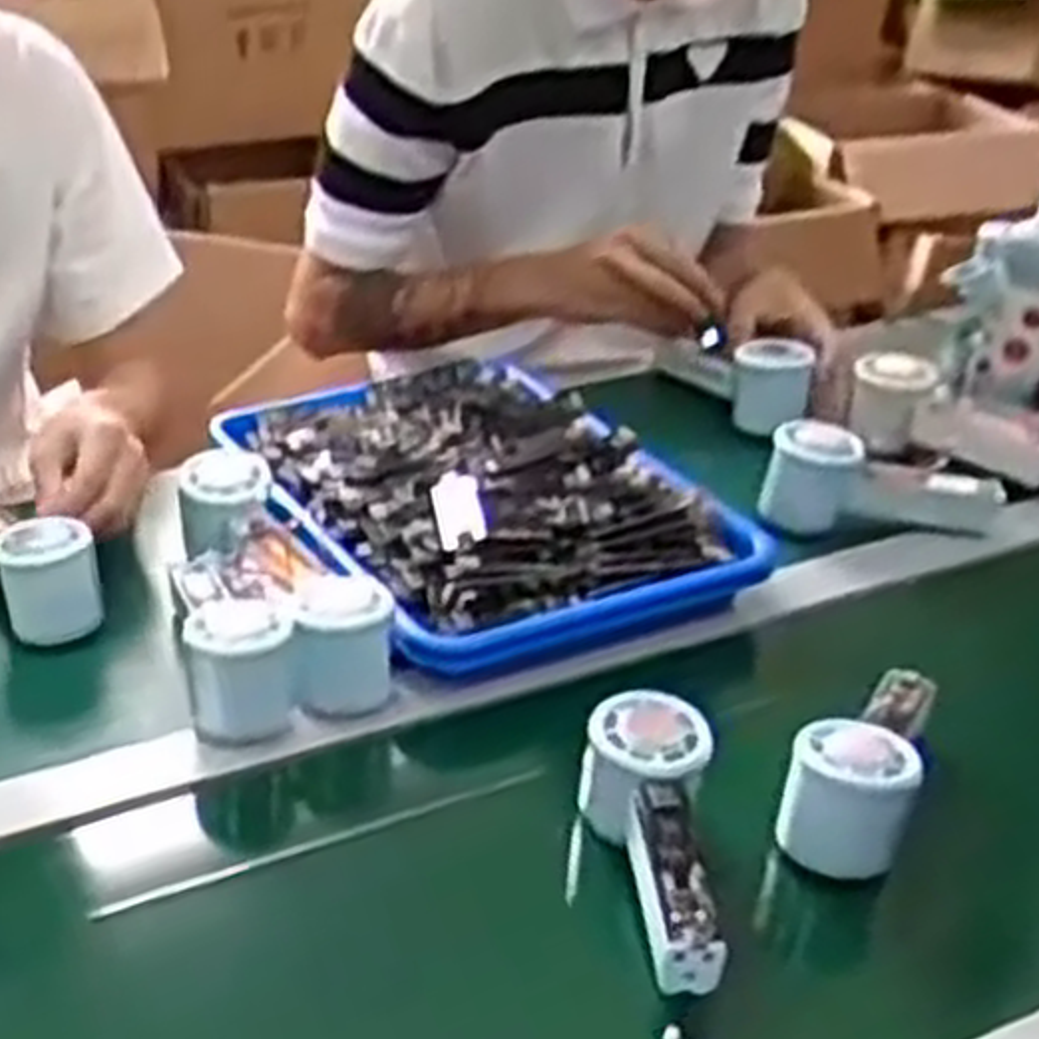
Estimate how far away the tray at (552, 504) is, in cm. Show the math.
Edge pixels: (212, 422), (773, 568)
Actual size: about 37.9 cm
Apparent size = sqrt((773 - 212)^2 + (568 - 422)^2) = 580 px
Focal length: about 1530 px
Depth = focal length * actual size / apparent size = 1530 * 37.9 / 580 = 100.0 cm
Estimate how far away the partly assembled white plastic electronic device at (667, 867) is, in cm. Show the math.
Edge pixels: (642, 689), (662, 995)
Actual size: about 14.5 cm
Apparent size = sqrt((662 - 642)^2 + (995 - 689)^2) = 307 px
Depth = focal length * actual size / apparent size = 1530 * 14.5 / 307 = 72.3 cm
